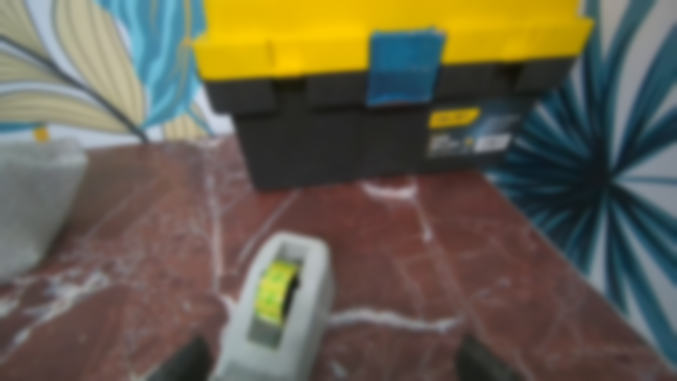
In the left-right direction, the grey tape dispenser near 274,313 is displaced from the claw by 3.6 centimeters to the left.
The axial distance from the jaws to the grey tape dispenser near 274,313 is 4.6 centimeters.
